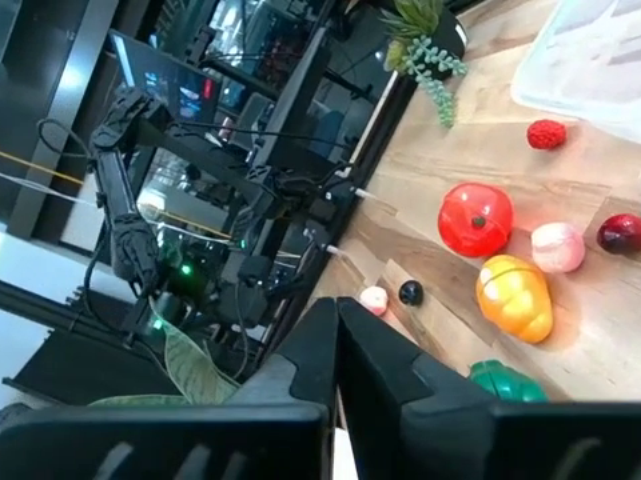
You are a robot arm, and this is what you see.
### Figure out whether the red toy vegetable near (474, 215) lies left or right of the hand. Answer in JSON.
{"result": "right"}

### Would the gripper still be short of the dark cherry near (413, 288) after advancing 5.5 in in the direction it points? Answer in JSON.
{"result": true}

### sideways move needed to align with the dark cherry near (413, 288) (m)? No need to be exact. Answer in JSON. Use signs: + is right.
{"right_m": 0.10}

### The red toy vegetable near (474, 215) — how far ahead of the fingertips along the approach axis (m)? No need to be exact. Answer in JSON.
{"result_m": 0.23}

